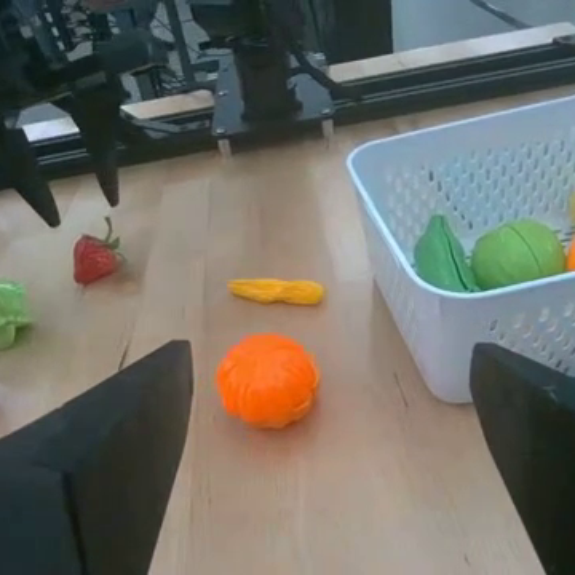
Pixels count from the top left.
Question: what sideways direction should the strawberry at x=96, y=256 move in to be centred in the image horizontally?
Answer: right

Question: Should the robot shift its gripper right or left to close the space between the gripper and the white basket at x=487, y=170?
Answer: right

Question: left or right: which way must the orange toy pumpkin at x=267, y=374 be moved to line up with the gripper?
Answer: right

Question: would the orange toy pumpkin travel farther from the camera or closer to it on its way to the strawberry at x=96, y=256?
Answer: farther

Question: is the orange toy pumpkin down or up from the strawberry at x=96, y=256 in the frame
Answer: down

Question: Which is it in the photo: is the orange toy pumpkin up or down from the white basket at x=487, y=170?
Answer: down

